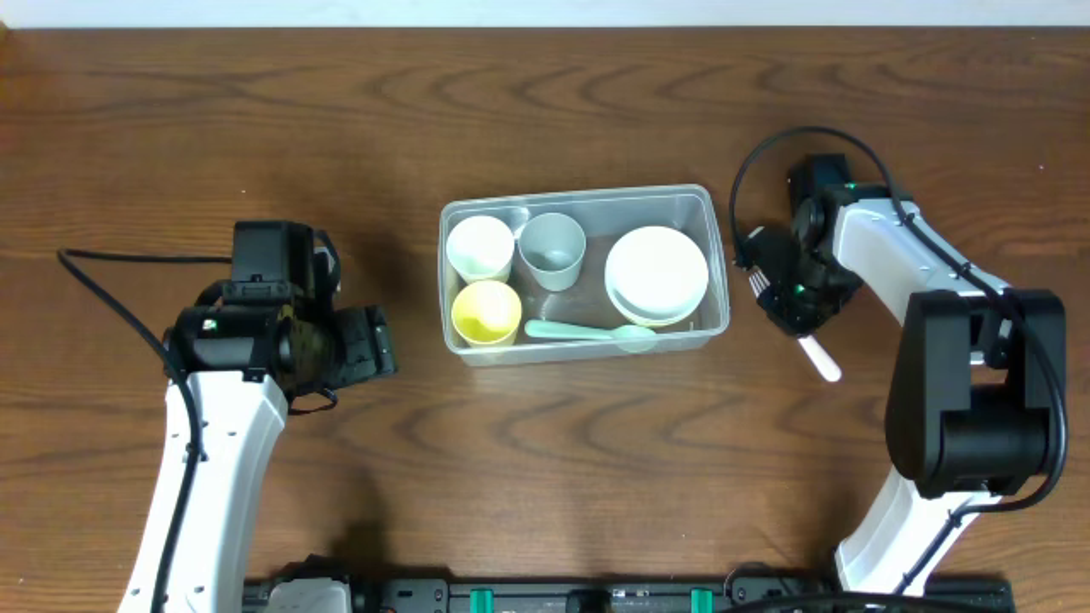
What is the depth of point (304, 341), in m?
0.550
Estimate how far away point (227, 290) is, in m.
0.570
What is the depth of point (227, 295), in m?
0.569
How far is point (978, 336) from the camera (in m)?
0.525
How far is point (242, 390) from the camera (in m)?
0.482
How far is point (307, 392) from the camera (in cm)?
68.6
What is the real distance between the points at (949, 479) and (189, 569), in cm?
46.6
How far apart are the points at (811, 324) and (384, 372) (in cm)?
45.5
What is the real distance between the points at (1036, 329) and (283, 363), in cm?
48.8
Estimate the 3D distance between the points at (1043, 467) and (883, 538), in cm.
14.7
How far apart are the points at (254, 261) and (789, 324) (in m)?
0.551
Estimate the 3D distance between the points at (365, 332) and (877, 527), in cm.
45.6
